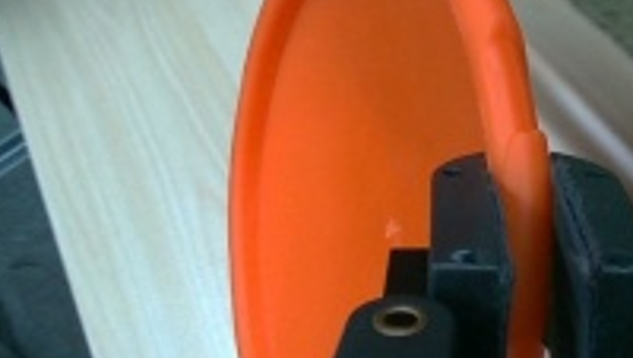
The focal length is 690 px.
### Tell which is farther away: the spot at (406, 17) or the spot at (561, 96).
It would be the spot at (561, 96).

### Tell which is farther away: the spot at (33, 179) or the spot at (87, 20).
It would be the spot at (33, 179).

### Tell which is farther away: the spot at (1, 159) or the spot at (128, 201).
It would be the spot at (1, 159).

